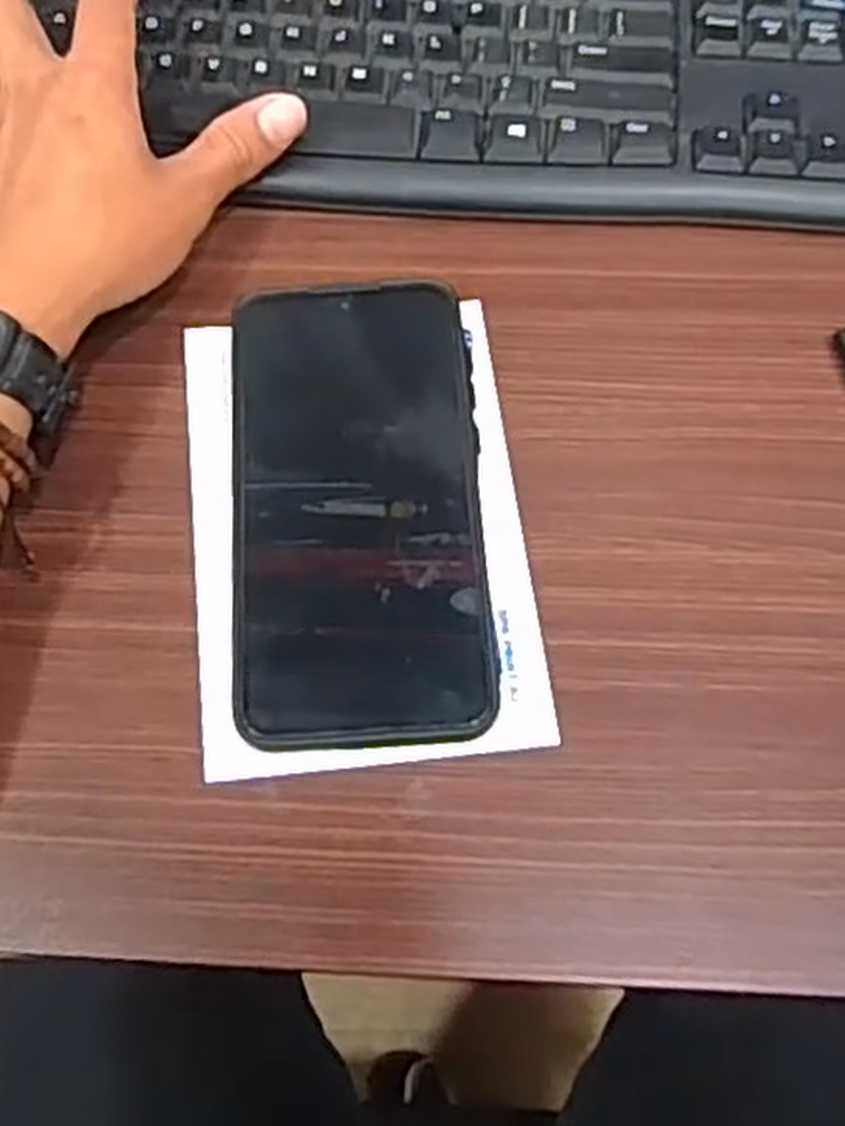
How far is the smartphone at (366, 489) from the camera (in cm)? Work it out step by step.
Edge pixels: (342, 289), (363, 749)
Physical span across the view ≈ 15.2 cm
Span in pixels = sqrt((363 - 342)^2 + (749 - 289)^2) = 460 px
Focal length ≈ 1110 px
Depth = focal length * physical span / span in pixels = 1110 * 15.2 / 460 = 36.7 cm
